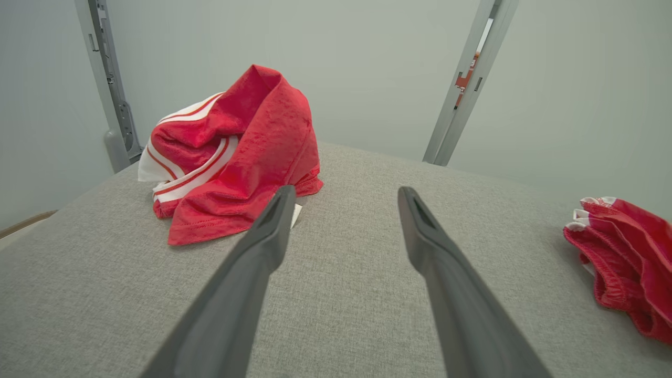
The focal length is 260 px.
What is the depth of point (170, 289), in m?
0.195
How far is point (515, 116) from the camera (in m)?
0.673
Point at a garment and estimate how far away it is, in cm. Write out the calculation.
Position in the image: (239, 156)
Opposite edges: (153, 199), (310, 115)
Span in pixels = sqrt((310 - 153)**2 + (199 - 115)**2) = 178 px
Real span ~ 16.8 cm
Depth = focal length * real span / span in pixels = 260 * 16.8 / 178 = 24.5 cm
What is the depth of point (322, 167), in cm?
37.8
